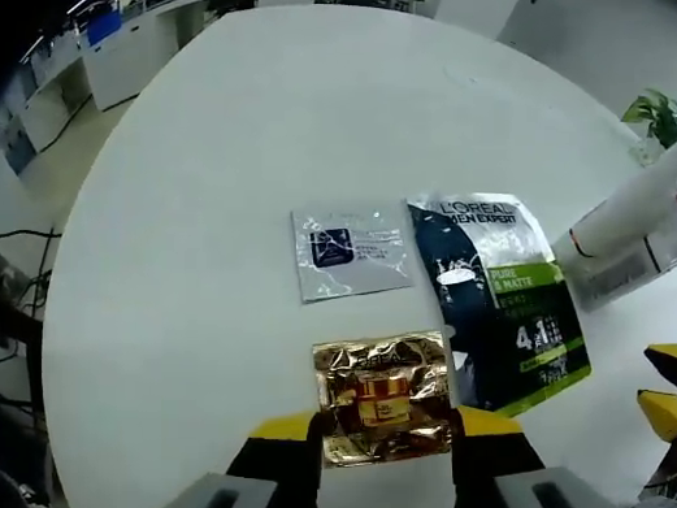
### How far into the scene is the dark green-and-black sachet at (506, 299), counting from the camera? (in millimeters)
144 mm

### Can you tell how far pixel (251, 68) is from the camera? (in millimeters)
265 mm

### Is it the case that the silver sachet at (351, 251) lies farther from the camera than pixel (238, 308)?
Yes

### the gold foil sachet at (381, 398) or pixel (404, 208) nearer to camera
The gold foil sachet at (381, 398)

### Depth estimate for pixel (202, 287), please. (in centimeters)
13.7 cm

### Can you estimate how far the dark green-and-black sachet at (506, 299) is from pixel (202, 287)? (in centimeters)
17.8 cm

